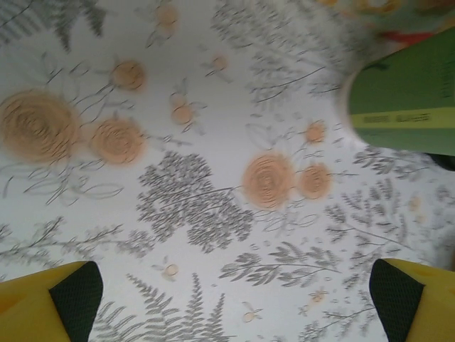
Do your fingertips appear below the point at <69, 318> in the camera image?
no
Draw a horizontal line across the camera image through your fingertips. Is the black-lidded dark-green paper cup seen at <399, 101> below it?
no
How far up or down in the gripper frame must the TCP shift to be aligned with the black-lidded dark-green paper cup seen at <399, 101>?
0.038 metres up
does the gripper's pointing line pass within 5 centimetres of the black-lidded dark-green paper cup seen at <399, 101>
no
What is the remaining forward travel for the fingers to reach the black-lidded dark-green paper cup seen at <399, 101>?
0.096 metres
